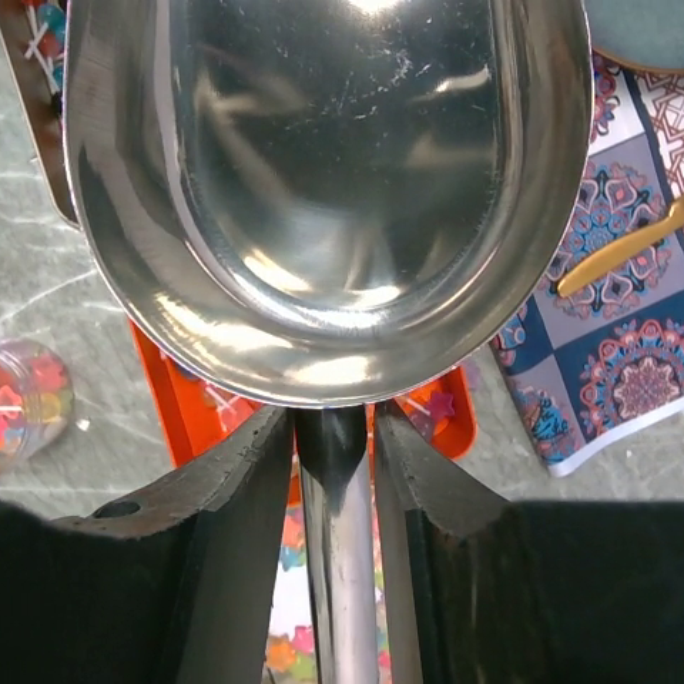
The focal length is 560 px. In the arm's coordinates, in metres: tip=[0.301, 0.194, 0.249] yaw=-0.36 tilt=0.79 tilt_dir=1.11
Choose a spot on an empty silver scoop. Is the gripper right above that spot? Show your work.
Empty silver scoop: at (327, 185)
Where the gripper would land: (331, 409)
Offset right in the image: about -0.002 m
Offset up in the image: about 0.054 m
Image right, in the arm's axes = (cos(yaw), sin(yaw)) = (cos(-0.36), sin(-0.36)) = (0.936, -0.352)
Image up, in the arm's axes = (-sin(yaw), cos(yaw)) = (0.352, 0.936)
Move = offset right * image right + offset up * image up = -0.002 * (0.936, -0.352) + 0.054 * (0.352, 0.936) = (0.017, 0.051) m
New position = tip + move = (0.301, 0.194) + (0.017, 0.051) = (0.318, 0.245) m
Distance to move = sqrt(0.017^2 + 0.051^2) = 0.054 m
Lined up (within 0.02 m)? 0.054 >= 0.02, so no
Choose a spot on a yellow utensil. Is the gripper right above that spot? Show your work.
Yellow utensil: at (681, 220)
Where the gripper would land: (331, 409)
Offset right in the image: about 0.261 m
Offset up in the image: about 0.081 m
Image right, in the arm's axes = (cos(yaw), sin(yaw)) = (cos(-0.36), sin(-0.36)) = (0.936, -0.352)
Image up, in the arm's axes = (-sin(yaw), cos(yaw)) = (0.352, 0.936)
Move = offset right * image right + offset up * image up = 0.261 * (0.936, -0.352) + 0.081 * (0.352, 0.936) = (0.273, -0.016) m
New position = tip + move = (0.301, 0.194) + (0.273, -0.016) = (0.574, 0.178) m
Distance to move = sqrt(0.273^2 + (-0.016)^2) = 0.273 m
Lined up (within 0.02 m)? 0.273 >= 0.02, so no
